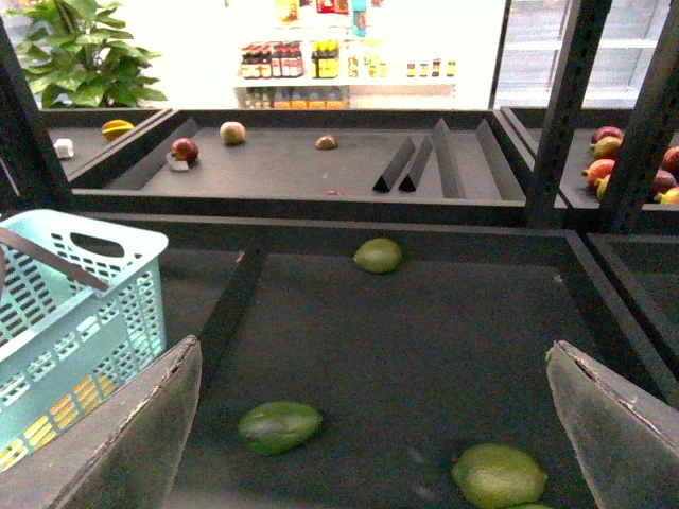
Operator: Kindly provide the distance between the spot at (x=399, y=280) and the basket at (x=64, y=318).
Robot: about 559 millimetres
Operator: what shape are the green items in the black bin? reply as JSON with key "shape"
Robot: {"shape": "oval"}
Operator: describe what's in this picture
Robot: A gripper's two fingers reach over a black produce display with a few green fruits or vegetables in it, with a pale green basket on the left and stocked store shelves behind.
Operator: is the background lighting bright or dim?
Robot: The background is brightly lit, with the shelves at the back partly washed out.
